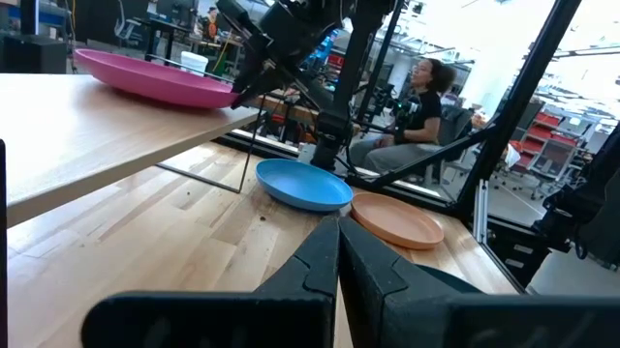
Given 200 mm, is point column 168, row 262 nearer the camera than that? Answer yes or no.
no
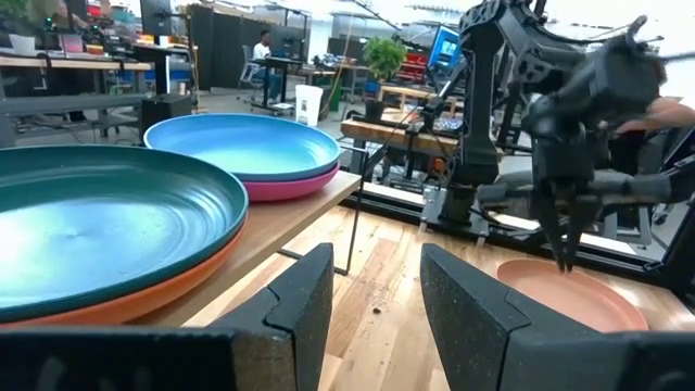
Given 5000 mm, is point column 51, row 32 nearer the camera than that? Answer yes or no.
yes
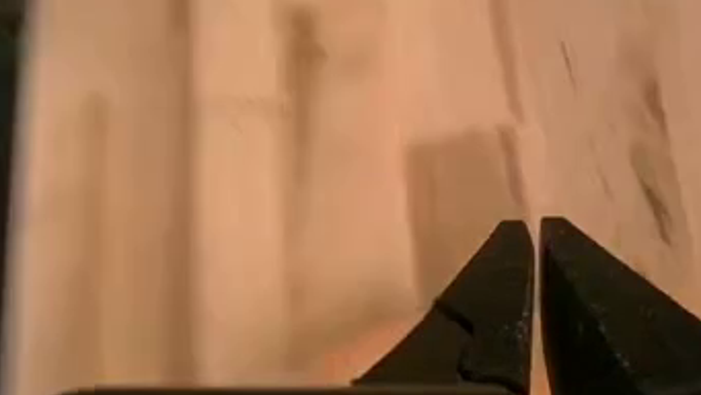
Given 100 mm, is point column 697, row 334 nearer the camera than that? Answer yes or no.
yes
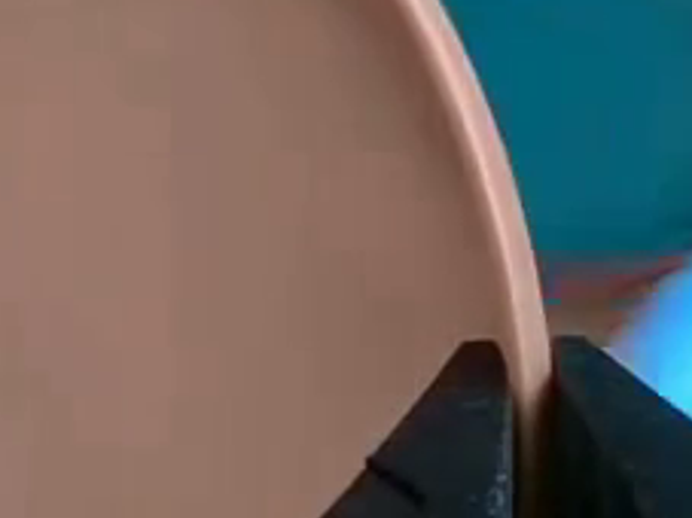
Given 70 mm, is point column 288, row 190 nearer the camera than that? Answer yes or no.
no
